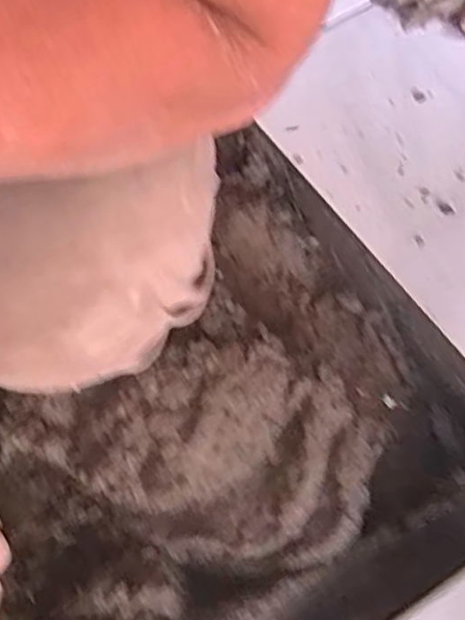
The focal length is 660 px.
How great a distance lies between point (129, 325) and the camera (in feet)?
0.79

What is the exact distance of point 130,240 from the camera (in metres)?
0.22

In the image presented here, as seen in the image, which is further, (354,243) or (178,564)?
(354,243)

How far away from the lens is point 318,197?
53.3 cm

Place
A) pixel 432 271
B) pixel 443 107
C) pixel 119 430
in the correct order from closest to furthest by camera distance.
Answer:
pixel 119 430 < pixel 432 271 < pixel 443 107

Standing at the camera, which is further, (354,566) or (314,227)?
(314,227)

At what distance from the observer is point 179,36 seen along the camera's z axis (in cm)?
17.7

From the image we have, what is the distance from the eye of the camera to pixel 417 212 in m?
0.53

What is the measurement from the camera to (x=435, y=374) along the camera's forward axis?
516 millimetres

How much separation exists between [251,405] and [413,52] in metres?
0.36

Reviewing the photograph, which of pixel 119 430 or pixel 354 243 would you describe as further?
pixel 354 243

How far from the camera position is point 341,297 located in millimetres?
543

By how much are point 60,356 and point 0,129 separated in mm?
92

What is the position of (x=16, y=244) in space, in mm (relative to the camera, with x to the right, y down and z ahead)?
(-71, -22, 210)

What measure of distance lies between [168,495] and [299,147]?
29.3 centimetres

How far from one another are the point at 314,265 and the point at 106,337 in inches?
13.28

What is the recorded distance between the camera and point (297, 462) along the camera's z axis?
17.29 inches

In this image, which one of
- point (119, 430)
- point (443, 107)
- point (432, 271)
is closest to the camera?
point (119, 430)

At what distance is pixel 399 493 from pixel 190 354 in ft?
0.59

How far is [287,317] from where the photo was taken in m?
0.54

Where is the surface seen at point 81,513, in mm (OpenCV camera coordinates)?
(-107, 142, 460)

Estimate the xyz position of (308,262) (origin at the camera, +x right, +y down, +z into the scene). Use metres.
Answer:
(0.059, -0.040, 0.554)

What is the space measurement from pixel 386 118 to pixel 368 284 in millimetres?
142
